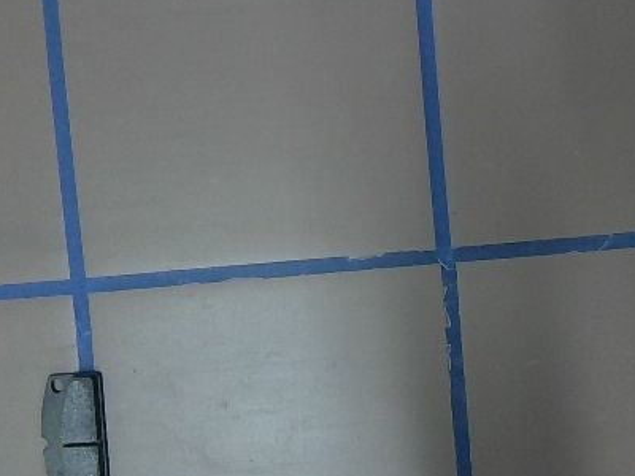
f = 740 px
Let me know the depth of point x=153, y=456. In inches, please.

19.2

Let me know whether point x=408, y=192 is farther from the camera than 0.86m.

No.

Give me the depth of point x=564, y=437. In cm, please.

47.1

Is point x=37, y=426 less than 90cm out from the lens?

Yes.

